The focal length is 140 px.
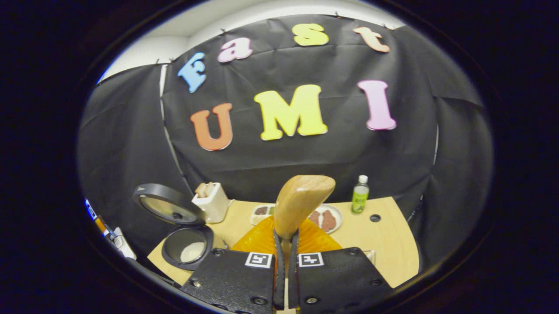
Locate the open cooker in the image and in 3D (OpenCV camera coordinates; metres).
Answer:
(187, 247), at (-0.341, 0.363, 0.323)

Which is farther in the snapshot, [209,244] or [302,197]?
[209,244]

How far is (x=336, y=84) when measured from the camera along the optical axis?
611 mm

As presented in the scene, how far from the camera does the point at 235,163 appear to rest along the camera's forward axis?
2.737ft

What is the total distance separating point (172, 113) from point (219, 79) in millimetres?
472

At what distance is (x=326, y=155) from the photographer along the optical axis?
742mm

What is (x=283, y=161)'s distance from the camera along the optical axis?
797 millimetres

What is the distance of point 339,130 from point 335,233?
57.0cm

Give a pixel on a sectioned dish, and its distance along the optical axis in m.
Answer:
(261, 211), 0.665 m

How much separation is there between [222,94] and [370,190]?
114.7cm

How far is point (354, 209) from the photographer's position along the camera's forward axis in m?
0.529

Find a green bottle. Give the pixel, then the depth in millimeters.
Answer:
(359,199), 508 millimeters

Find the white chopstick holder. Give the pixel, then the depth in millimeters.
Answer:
[212, 201], 562 millimeters

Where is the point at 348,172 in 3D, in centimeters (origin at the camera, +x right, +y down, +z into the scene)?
(39.6, 8.7, 74.7)

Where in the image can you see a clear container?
(371, 255)

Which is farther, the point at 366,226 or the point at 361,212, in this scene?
the point at 361,212

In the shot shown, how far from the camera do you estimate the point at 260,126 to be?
0.752 metres

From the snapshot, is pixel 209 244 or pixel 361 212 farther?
pixel 361 212

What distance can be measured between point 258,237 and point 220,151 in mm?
822

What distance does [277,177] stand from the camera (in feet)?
2.725

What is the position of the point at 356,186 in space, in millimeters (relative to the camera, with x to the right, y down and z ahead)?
(326, 127, 526)

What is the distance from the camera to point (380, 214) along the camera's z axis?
18.30 inches
